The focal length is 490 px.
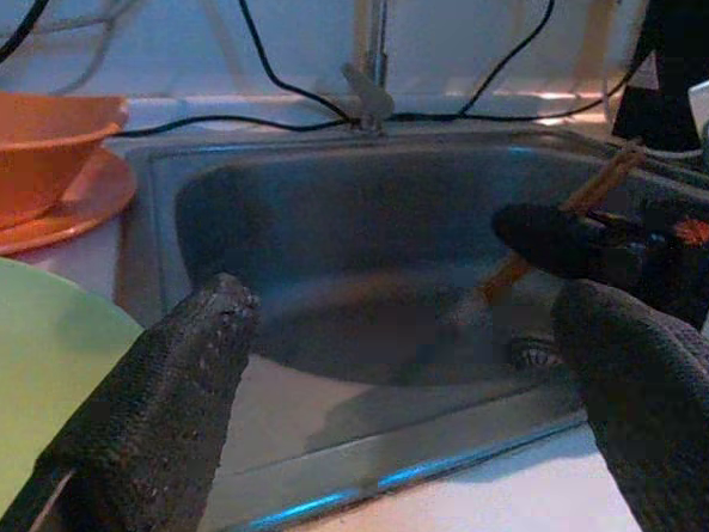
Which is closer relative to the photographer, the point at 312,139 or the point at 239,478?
the point at 239,478

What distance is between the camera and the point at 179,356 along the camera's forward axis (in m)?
0.071

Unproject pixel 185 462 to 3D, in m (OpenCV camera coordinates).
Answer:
(-0.024, 0.028, 0.068)

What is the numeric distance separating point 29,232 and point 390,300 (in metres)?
0.357

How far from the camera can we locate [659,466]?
67mm

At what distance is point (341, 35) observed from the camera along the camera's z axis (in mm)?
516

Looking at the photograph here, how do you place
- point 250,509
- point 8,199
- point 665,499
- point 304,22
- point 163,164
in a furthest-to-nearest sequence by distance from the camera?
point 304,22 → point 163,164 → point 8,199 → point 250,509 → point 665,499

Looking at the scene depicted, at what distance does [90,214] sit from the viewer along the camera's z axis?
0.294 metres

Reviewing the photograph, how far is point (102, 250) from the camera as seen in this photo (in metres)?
0.275

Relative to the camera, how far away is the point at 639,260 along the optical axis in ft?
0.567

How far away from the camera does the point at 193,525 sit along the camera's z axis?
0.070 metres

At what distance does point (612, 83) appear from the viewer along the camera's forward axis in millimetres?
643

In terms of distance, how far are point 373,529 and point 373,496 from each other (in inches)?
0.43

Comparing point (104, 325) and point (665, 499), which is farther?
point (104, 325)

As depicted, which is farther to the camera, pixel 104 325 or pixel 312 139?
pixel 312 139

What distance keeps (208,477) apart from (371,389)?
0.110m

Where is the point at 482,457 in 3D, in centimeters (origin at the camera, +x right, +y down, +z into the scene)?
(4.1, 6.1, 15.3)

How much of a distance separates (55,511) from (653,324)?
0.277 feet

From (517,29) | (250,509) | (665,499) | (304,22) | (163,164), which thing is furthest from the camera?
(517,29)

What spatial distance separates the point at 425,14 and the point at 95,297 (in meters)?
0.480

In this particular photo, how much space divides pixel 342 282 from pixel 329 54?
24.8 centimetres

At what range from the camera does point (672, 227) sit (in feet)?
0.586

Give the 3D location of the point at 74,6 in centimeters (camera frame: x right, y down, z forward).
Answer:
(-24.0, -22.3, 41.5)
